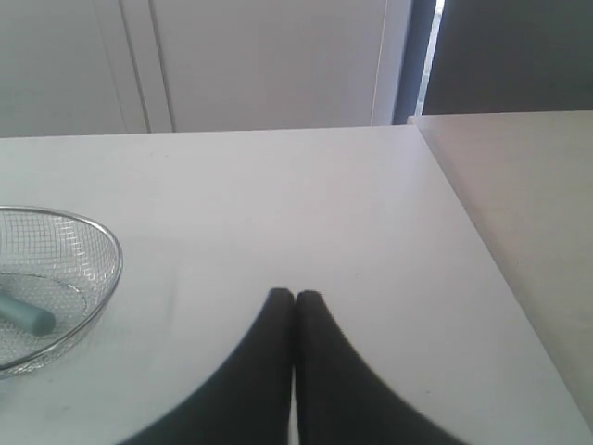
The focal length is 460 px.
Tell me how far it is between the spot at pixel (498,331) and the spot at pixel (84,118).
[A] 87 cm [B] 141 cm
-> A
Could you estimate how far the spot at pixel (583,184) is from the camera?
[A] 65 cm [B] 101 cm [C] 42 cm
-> A
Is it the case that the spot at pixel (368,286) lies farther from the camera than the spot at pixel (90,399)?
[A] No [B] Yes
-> B
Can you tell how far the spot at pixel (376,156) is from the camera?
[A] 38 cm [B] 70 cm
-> B
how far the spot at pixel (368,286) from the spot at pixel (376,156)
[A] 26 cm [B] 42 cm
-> A
